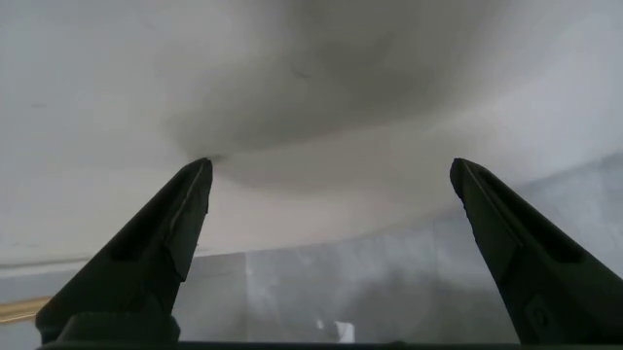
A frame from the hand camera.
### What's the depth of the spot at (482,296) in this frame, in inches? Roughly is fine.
Around 24 in.

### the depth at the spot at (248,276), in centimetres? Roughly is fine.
Around 95 cm.

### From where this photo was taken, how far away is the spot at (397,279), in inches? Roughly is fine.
The camera is 28 in from the spot at (397,279).

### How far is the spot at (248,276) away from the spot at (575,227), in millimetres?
Best guess: 783 mm.

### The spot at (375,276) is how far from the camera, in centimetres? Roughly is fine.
The depth is 74 cm.

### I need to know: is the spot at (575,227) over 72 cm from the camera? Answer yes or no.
no

